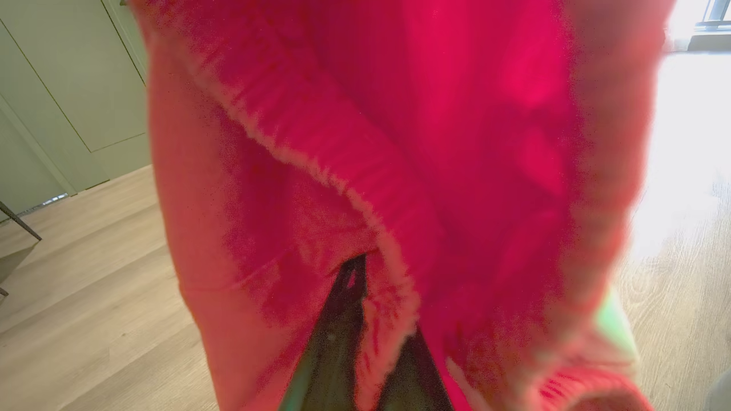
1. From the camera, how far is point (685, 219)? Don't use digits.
seven hundred seventy-four millimetres
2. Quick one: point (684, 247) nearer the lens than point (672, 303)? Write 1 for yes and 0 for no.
0
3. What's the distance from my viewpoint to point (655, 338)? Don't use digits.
five hundred thirty-eight millimetres
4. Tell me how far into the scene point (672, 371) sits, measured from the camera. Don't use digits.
four hundred eighty-four millimetres
